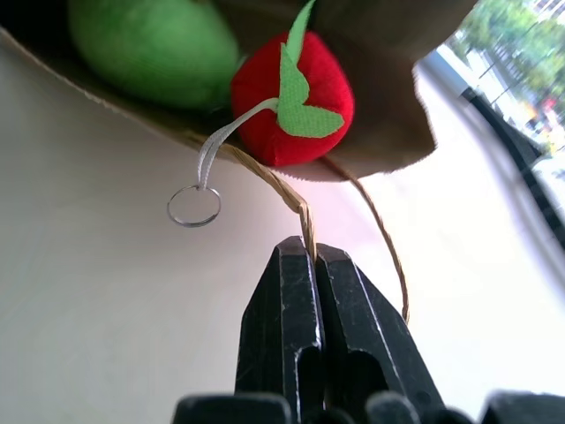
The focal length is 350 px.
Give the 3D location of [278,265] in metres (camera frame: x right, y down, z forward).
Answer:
(0.000, 0.012, 0.076)

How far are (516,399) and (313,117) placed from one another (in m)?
0.09

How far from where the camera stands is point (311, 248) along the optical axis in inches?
3.28

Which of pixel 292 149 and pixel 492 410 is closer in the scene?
pixel 492 410

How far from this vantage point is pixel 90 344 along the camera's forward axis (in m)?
0.12

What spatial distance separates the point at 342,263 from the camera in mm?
76

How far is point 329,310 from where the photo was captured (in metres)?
0.07

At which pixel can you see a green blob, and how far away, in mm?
(150,44), 143 mm

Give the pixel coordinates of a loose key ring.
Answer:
(193, 204)

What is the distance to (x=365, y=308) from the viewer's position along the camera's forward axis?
0.215 ft

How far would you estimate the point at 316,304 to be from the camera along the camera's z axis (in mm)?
66

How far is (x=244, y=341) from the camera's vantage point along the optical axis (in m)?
0.06

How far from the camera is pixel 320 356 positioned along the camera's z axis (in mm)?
60

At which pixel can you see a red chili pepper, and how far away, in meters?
[297, 98], 0.112 meters

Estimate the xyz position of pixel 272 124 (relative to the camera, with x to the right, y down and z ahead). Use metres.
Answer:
(-0.002, -0.030, 0.118)

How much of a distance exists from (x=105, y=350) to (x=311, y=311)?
9.8cm

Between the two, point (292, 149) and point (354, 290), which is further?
point (292, 149)
